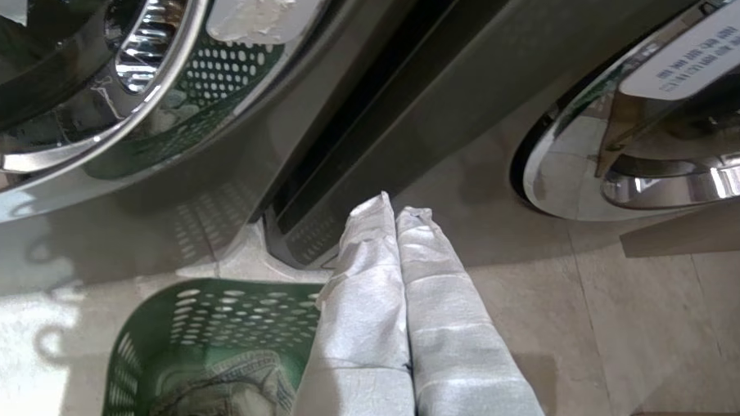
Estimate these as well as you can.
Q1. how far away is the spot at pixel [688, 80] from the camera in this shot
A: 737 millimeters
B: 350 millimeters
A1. B

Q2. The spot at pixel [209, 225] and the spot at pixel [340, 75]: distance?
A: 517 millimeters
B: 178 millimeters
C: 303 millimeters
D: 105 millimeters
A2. C

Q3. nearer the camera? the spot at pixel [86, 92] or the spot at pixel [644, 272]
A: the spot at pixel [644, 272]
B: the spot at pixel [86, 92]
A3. B

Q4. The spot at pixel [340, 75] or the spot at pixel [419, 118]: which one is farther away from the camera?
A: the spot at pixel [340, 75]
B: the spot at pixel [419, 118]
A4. B

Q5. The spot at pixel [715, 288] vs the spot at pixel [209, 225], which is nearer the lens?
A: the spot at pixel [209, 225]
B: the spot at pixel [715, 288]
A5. A

